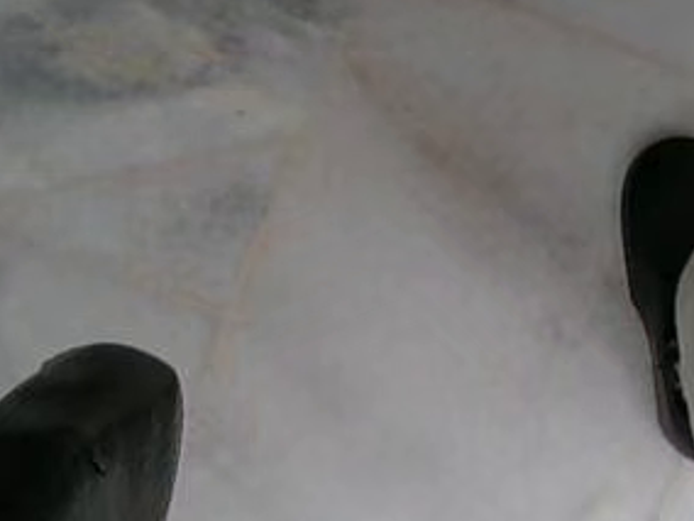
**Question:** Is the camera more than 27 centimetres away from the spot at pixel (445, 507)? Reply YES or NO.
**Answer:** YES

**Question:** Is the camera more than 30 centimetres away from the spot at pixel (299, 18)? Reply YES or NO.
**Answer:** YES

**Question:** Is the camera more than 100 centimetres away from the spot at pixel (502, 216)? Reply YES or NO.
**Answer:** NO

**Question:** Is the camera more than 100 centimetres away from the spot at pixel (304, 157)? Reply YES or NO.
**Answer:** NO

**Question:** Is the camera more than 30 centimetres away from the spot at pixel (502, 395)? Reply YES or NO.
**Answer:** YES

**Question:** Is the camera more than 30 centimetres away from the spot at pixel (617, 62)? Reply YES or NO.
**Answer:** YES

